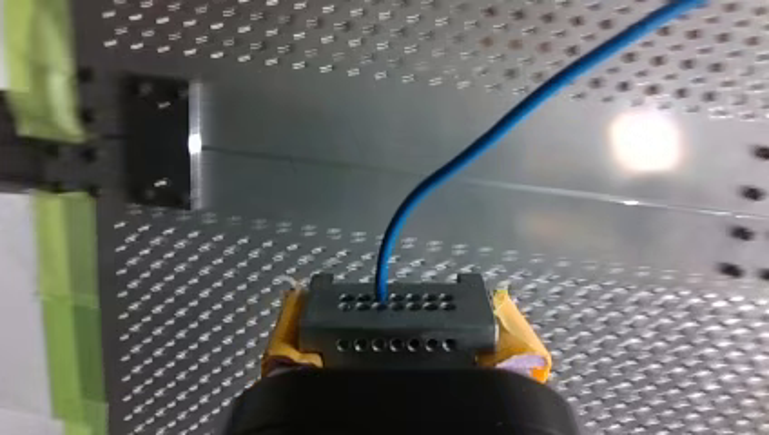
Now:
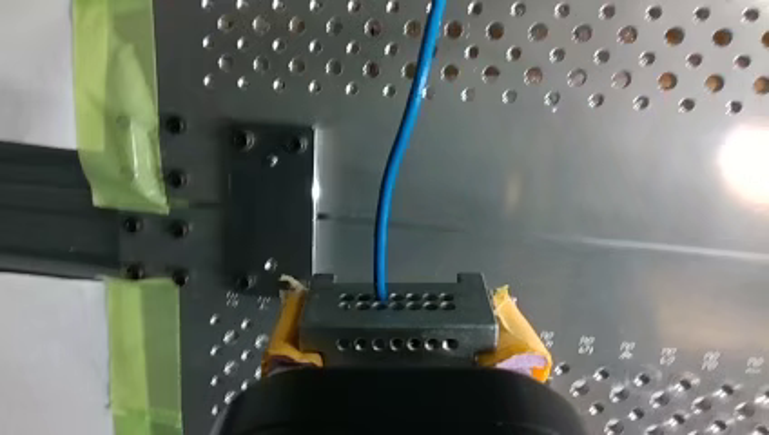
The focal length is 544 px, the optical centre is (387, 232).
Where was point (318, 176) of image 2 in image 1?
[197, 118]
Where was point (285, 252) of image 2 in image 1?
[172, 173]
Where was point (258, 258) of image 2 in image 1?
[150, 177]
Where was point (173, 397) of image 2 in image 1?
[90, 284]
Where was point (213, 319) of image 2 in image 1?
[119, 225]
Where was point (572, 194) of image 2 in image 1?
[372, 136]
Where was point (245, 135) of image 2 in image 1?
[141, 85]
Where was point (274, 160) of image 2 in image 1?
[163, 105]
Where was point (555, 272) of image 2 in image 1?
[363, 189]
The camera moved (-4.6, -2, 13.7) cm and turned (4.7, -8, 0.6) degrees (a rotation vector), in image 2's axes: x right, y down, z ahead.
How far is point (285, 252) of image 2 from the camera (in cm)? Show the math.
Same point in image 1: (172, 173)
Lens distortion: small
With the camera's turn undone = (172, 173) rotated by (-4.7, 8, -0.6) degrees = (256, 221)
Shift in y = 221 - 252 = -31 px
Pixels from centre = 221 - 232 = -11 px
Depth = (focal length × move down - pixels from centre × move ahead) / shift = (544 × (-2) - (-11) × 13.7) / (-31) = (-1088 - (-150.7)) / (-31) = -937.3 / (-31) = 30.2 cm
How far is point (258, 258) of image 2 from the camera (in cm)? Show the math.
Same point in image 1: (150, 177)
Lens distortion: small
With the camera's turn undone = (150, 177) rotated by (-4.7, 8, -0.6) degrees = (236, 225)
Shift in y = 225 - 258 = -33 px
Pixels from centre = 225 - 232 = -7 px
Depth = (focal length × move down - pixels from centre × move ahead) / shift = (544 × (-2) - (-7) × 13.7) / (-33) = (-1088 - (-95.9)) / (-33) = -992.1 / (-33) = 30.1 cm
